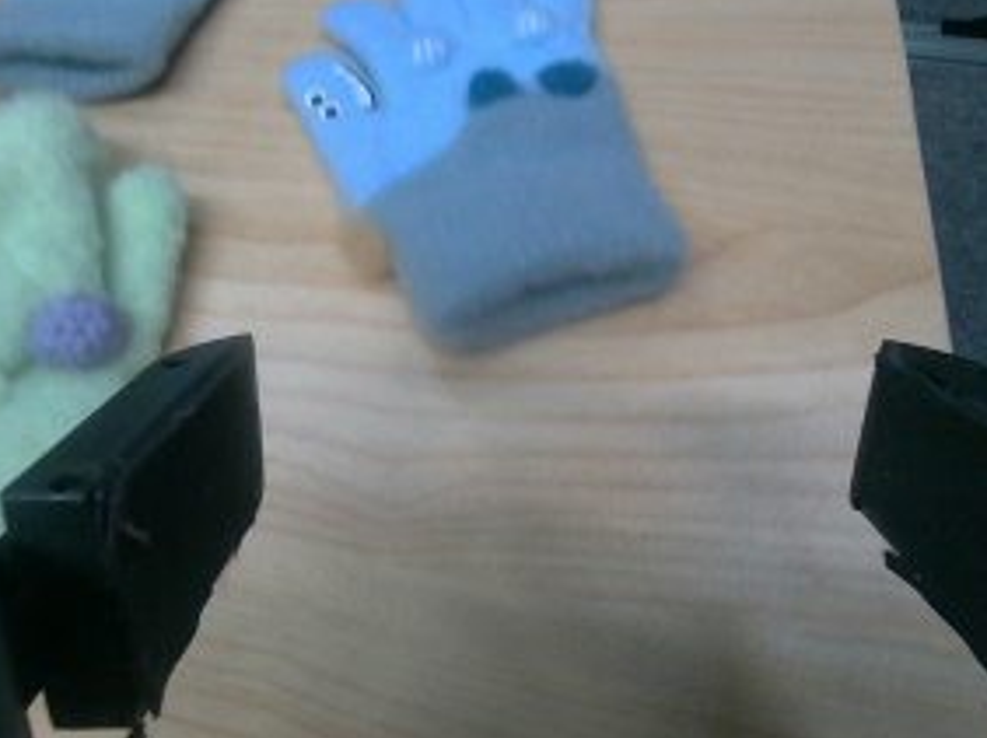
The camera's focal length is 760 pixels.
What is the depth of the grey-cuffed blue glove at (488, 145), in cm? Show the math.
True size ≈ 6.9 cm
Edge pixels: (341, 198), (621, 98)
Apparent size = √((621 − 341)² + (198 − 98)²) = 297 px
Depth = focal length × true size ÷ apparent size = 760 × 6.9 ÷ 297 = 17.7 cm
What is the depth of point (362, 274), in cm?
16.5
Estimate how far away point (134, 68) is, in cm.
19.6
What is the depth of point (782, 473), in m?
0.135
